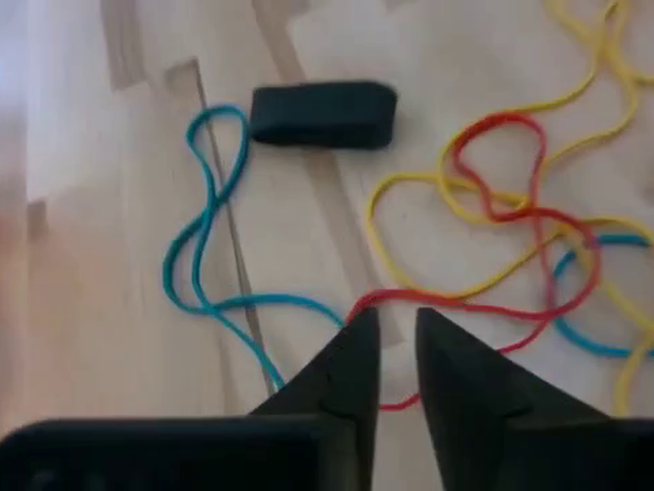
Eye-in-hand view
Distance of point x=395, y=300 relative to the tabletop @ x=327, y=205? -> 4.4cm
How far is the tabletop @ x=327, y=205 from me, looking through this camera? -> 16.0cm
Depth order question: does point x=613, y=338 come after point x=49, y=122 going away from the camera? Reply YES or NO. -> NO
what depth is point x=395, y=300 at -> 14.1cm
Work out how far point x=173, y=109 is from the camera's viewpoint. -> 19.8cm
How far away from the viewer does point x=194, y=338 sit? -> 15.4cm
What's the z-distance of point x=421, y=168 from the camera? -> 15.7cm
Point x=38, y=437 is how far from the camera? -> 3.6cm
